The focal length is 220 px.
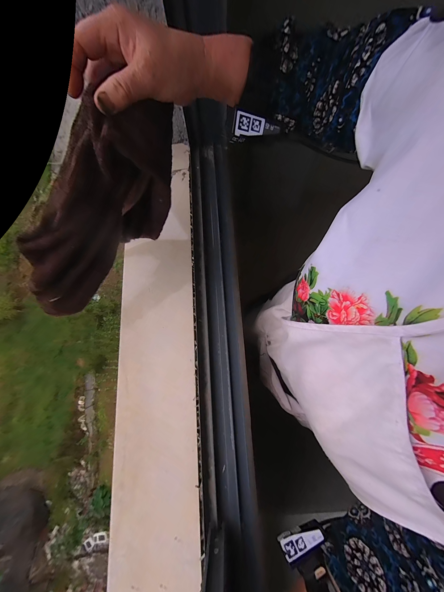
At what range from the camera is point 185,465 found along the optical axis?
341mm

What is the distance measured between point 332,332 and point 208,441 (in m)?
0.272

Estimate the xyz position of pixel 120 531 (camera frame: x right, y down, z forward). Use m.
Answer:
(-0.151, 0.352, 0.326)

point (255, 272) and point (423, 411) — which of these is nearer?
point (423, 411)

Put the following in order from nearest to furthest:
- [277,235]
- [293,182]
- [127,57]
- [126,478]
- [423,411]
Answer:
[423,411] < [127,57] < [126,478] < [293,182] < [277,235]

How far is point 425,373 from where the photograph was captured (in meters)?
0.150

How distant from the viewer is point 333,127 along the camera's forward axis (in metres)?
0.275

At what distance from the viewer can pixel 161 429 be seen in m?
0.359

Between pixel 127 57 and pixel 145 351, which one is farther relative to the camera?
pixel 145 351

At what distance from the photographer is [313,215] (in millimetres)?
570

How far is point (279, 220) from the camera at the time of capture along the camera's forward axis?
610mm

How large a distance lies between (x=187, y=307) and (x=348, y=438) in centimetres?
30.8

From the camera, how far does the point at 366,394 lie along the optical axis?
0.621 ft

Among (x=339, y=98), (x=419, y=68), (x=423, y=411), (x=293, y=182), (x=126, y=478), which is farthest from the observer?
(x=293, y=182)

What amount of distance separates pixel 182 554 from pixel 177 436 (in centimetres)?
15.1

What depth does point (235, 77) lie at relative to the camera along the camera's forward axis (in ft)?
0.801

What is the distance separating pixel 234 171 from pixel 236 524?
0.680 metres

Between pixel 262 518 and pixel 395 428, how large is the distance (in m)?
0.467

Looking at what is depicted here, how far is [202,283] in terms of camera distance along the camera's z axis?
0.418 metres

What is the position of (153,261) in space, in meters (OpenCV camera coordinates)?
(-0.135, -0.068, 0.432)

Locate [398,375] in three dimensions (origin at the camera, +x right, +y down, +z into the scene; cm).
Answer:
(13.1, 5.9, 16.2)

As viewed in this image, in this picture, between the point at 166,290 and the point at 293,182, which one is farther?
the point at 293,182

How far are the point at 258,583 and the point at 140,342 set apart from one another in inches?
15.17
